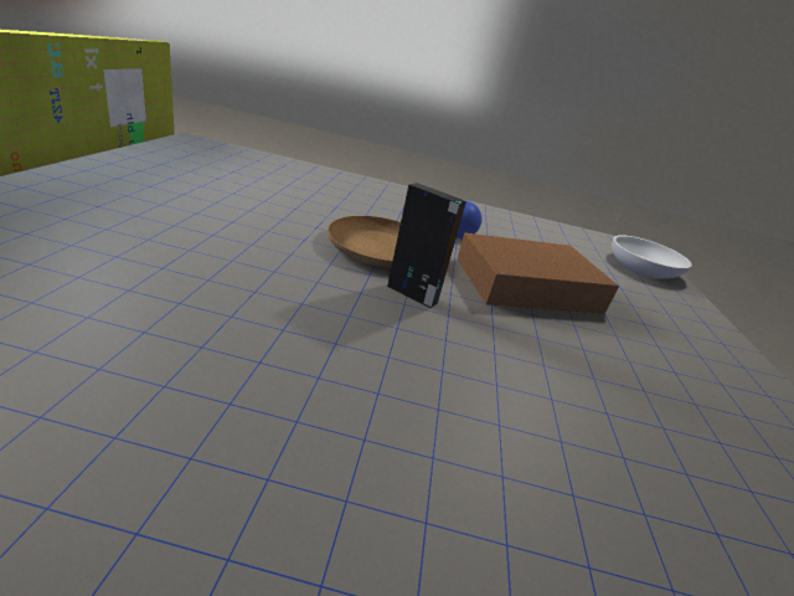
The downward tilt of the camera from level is 29 degrees.
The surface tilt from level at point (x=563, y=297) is 90 degrees.
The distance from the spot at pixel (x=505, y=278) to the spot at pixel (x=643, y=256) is 40 centimeters.
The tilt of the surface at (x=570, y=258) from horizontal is 0 degrees.
